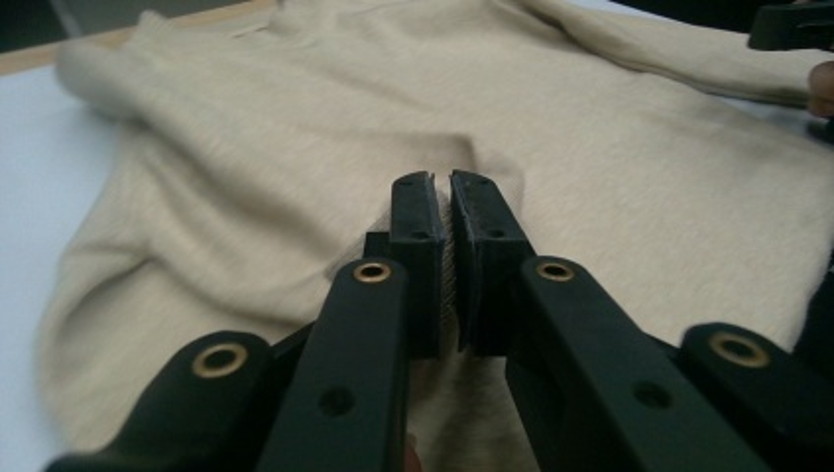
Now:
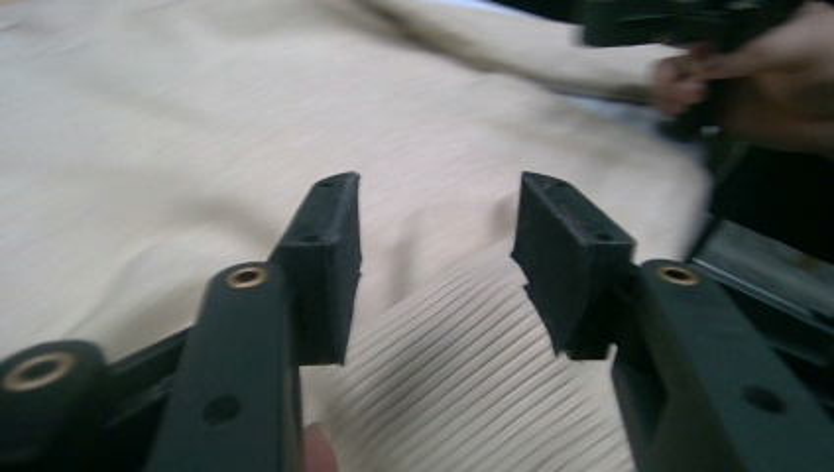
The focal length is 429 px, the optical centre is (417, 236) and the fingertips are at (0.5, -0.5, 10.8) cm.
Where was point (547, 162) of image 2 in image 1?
[699, 153]
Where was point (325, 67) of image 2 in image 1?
[497, 64]
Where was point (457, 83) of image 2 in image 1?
[613, 81]
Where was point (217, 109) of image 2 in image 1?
[421, 93]
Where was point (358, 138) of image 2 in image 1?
[535, 122]
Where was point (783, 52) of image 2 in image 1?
out of view
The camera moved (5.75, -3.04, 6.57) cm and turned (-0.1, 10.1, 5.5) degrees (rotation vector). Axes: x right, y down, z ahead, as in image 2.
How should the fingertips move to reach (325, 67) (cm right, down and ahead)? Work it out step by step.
Same point in image 1: (497, 64)
Lens distortion: small
With the camera's turn undone = (497, 64) rotated by (0.1, -10.1, -5.5) degrees = (404, 62)
Shift in x = 404 − 325 = 79 px
Pixels from centre = 404 − 417 = -13 px
Depth = (focal length × move right − pixels from centre × move ahead) / shift = (429 × 5.75 − (-13) × 6.57) / 79 = (2466.75 − (-85.41)) / 79 = 2552.16 / 79 = 32.3 cm
Right of the camera = (x − centre x) × depth / focal length = (325 − 417) × 32.3 / 429 = -6.9 cm
Down from the camera = (y − centre y) × depth / focal length = (67 − 236) × 32.3 / 429 = -12.7 cm
Offset = (right, down, depth) − fingertips = (-6.9, -12.7, 32.3) − (0.5, -0.5, 10.8) = (-7.4, -12.2, 21.5) cm
Would closing now pinch that exact spot? no
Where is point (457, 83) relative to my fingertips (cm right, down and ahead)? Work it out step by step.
Same point in image 1: (613, 81)
Lens distortion: small
With the camera's turn undone = (613, 81) rotated by (0.1, -10.1, -5.5) degrees = (513, 76)
Shift in x = 513 − 457 = 56 px
Pixels from centre = 513 − 417 = 96 px
Depth = (focal length × move right − pixels from centre × move ahead) / shift = (429 × 5.75 − 96 × 6.57) / 56 = (2466.75 − 630.72) / 56 = 1836.03 / 56 = 32.8 cm
Right of the camera = (x − centre x) × depth / focal length = (457 − 417) × 32.8 / 429 = 3.1 cm
Down from the camera = (y − centre y) × depth / focal length = (83 − 236) × 32.8 / 429 = -11.7 cm
Offset = (right, down, depth) − fingertips = (3.1, -11.7, 32.8) − (0.5, -0.5, 10.8) = (2.6, -11.2, 22.0) cm
Would closing now pinch that exact spot? no
